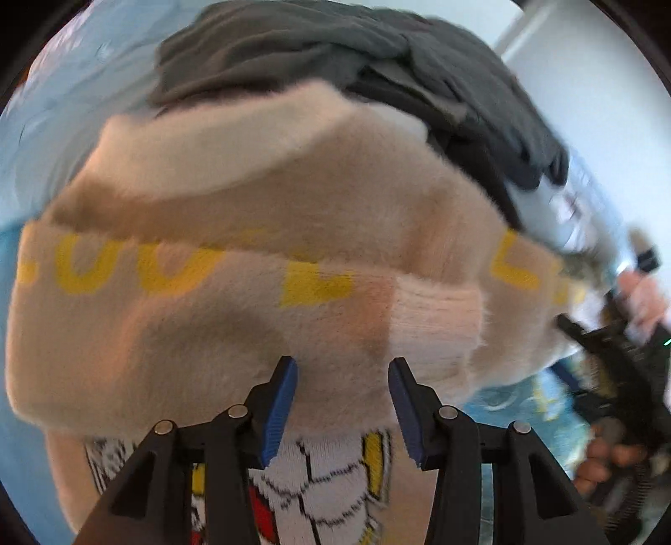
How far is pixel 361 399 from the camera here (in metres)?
0.12

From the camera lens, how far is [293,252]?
0.12 metres

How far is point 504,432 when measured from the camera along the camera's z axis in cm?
6.4

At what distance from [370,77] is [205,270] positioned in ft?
0.60

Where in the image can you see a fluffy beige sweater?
(235,235)

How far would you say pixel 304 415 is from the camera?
0.380ft

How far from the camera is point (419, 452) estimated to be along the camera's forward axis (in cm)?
6.5

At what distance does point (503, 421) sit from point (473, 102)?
0.28 metres

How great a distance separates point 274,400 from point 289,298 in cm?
4.7

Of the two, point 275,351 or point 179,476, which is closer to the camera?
point 179,476

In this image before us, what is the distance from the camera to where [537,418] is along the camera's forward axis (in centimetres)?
18.4

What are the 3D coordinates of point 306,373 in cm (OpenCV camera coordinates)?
(-1.6, 3.8, 11.6)

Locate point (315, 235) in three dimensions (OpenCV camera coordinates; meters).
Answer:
(-0.011, -0.027, 0.118)

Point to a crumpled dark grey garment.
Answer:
[357, 63]

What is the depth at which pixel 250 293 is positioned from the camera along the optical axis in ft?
0.36

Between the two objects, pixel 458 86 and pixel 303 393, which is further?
pixel 458 86

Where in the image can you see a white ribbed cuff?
(436,319)

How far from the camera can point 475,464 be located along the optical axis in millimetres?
49

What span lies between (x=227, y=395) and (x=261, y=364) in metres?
0.02
